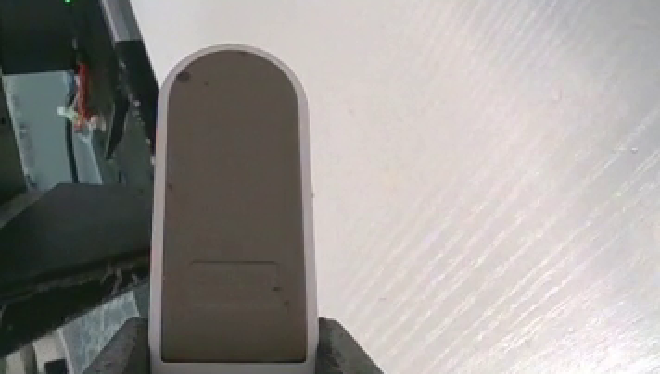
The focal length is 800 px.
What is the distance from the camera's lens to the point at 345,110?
0.28m

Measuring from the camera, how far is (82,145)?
639 millimetres

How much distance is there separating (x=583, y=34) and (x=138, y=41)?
376 millimetres

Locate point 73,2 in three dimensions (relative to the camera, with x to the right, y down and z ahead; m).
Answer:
(-0.179, -0.128, 0.547)

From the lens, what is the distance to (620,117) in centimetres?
17.7

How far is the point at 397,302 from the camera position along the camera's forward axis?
26.1 cm

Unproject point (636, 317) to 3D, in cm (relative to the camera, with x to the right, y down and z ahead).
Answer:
(6.6, 2.9, 17.8)

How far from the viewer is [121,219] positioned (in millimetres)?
176

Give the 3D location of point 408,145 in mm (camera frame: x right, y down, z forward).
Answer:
(23, -12, 245)

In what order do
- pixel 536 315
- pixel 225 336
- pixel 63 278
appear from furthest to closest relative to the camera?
pixel 536 315 > pixel 63 278 > pixel 225 336

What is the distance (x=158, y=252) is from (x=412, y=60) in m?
0.13

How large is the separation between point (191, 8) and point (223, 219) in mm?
282

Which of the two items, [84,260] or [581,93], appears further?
[581,93]

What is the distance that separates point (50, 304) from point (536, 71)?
0.404ft

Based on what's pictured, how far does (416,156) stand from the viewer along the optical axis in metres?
0.24

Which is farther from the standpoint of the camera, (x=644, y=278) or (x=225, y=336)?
(x=644, y=278)

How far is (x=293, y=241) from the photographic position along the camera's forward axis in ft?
0.43

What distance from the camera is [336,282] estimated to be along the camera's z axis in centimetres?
29.7

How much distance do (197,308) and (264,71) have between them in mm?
47

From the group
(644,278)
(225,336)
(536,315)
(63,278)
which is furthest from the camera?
(536,315)

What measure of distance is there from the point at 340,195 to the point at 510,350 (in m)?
0.09

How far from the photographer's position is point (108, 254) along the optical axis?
0.16m

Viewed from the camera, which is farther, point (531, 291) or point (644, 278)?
point (531, 291)
